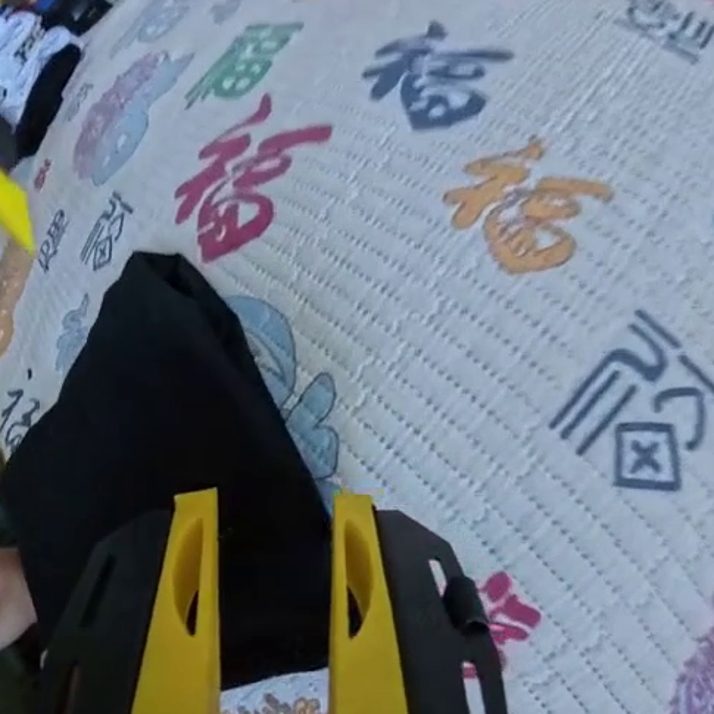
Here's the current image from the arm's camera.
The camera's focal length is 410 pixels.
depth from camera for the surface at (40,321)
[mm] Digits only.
344
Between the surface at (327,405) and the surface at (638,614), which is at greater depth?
surface at (327,405)
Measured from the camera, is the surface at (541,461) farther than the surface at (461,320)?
Nope
